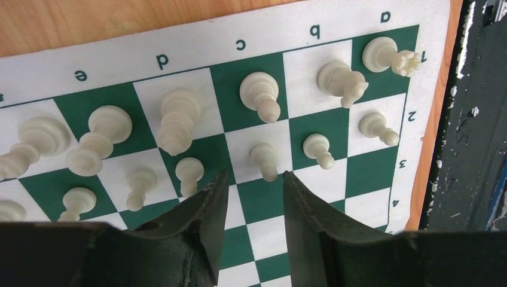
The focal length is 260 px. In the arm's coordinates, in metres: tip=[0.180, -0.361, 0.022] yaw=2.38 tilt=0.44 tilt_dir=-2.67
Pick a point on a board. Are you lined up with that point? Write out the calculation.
Board: pixel (282, 40)
Going straight down, the gripper lands at: (253, 166)
Offset right in the picture ≈ 0.014 m
Offset up in the picture ≈ 0.073 m
Picture right, in the arm's axes = (cos(yaw), sin(yaw)) = (cos(2.38), sin(2.38)) = (-0.724, 0.690)
Picture up, in the arm's axes = (-sin(yaw), cos(yaw)) = (-0.690, -0.724)
Move = offset right × picture right + offset up × picture up = 0.014 × (-0.724, 0.690) + 0.073 × (-0.690, -0.724) = (-0.061, -0.043) m
Goal = tip + move = (0.180, -0.361) + (-0.061, -0.043) = (0.119, -0.404) m
Distance to move = √((-0.061)² + (-0.043)²) = 0.075 m
Lined up (within 0.02 m)? 0.075 ≥ 0.02, so no
